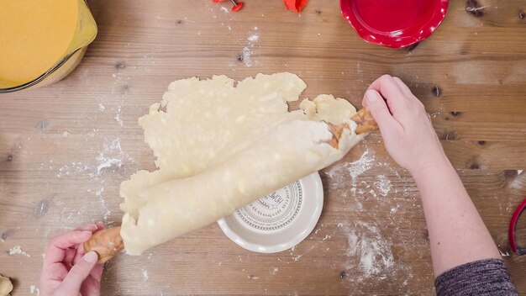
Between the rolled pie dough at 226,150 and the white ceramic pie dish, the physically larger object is the rolled pie dough.
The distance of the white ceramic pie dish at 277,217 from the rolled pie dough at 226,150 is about 12.6cm.
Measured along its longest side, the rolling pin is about 43.2cm.
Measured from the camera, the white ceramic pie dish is 102.5cm away.
